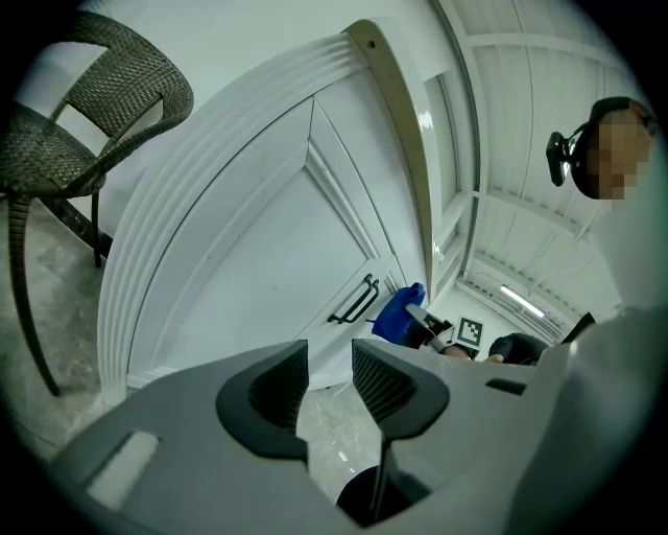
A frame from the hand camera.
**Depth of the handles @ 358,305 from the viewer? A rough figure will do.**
29 cm

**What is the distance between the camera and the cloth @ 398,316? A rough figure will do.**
36 cm

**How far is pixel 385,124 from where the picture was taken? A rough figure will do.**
16 cm

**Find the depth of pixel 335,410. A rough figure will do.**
64 cm

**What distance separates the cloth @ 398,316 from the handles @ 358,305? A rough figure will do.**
14 cm

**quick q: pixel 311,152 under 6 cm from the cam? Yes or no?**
no

